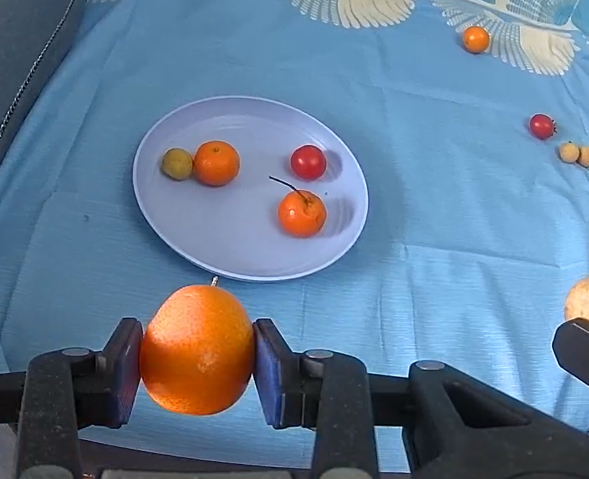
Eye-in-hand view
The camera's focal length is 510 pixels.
<question>Depth to the small greenish fruit located at 177,164, please.</question>
<answer>About 40.8 cm.</answer>
<question>i need the depth for the blue sheet located at 420,79</question>
<answer>About 58.3 cm.</answer>
<question>Which is more close to camera, the surface at 38,436 or the red cherry tomato located at 308,161?</question>
<answer>The surface at 38,436.</answer>
<question>Estimate the distance between the camera and the stemmed small orange located at 301,212.</question>
<answer>About 39.8 cm.</answer>
<question>Depth of the pale plate located at 190,251 from the viewer?</question>
<answer>About 38.2 cm.</answer>
